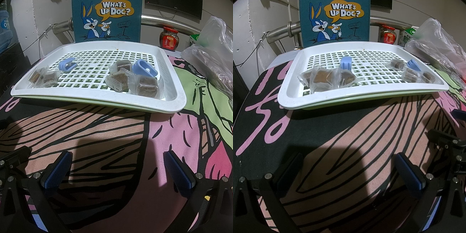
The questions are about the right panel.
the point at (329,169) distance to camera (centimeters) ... 10.3
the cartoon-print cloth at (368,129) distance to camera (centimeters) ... 13.4
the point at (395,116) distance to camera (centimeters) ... 14.7
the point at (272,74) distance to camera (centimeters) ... 23.7
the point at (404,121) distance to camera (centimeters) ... 14.2
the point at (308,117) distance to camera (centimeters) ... 14.4
